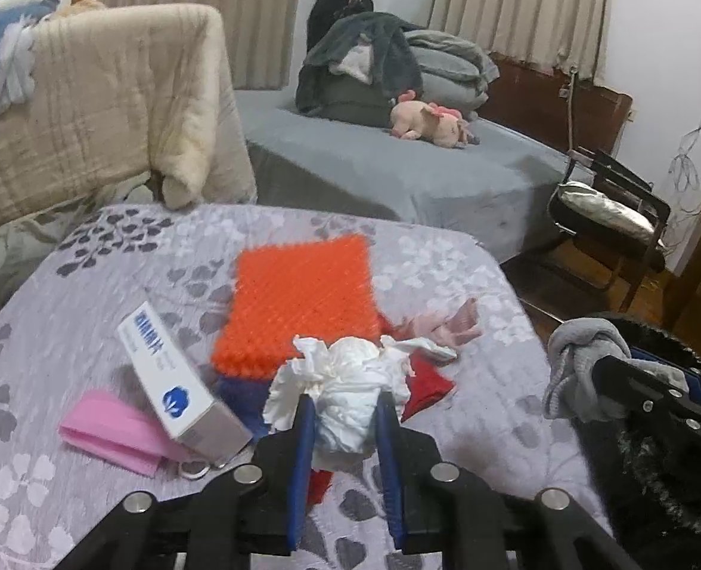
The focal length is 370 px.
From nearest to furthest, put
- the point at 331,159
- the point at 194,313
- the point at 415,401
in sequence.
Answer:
1. the point at 415,401
2. the point at 194,313
3. the point at 331,159

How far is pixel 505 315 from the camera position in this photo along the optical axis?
36.4 centimetres

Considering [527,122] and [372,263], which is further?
[527,122]

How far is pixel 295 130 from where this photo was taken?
1.11 m

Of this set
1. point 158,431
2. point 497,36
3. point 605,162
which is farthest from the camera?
point 497,36

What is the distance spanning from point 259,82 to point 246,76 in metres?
0.12

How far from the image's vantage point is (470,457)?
0.23 metres

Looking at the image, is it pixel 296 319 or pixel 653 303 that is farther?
pixel 653 303

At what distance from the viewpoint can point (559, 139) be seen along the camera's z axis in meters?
2.02

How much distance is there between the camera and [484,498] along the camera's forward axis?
6.3 cm

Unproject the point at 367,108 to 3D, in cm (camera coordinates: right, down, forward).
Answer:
(7.2, -72.9, 138.2)

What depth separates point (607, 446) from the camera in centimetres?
21.0

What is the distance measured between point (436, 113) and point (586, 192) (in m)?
0.61

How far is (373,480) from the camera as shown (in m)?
0.20

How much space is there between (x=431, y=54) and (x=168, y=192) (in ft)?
4.40

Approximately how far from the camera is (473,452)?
23.0 centimetres

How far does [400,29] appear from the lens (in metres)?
1.28

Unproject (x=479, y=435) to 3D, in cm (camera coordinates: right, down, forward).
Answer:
(9.6, 11.0, 24.2)

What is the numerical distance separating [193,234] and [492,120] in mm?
2562

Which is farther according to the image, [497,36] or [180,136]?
[497,36]

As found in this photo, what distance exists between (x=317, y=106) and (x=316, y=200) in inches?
32.23

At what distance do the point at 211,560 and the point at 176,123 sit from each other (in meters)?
0.52

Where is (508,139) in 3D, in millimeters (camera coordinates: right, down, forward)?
(871, -813, 1781)
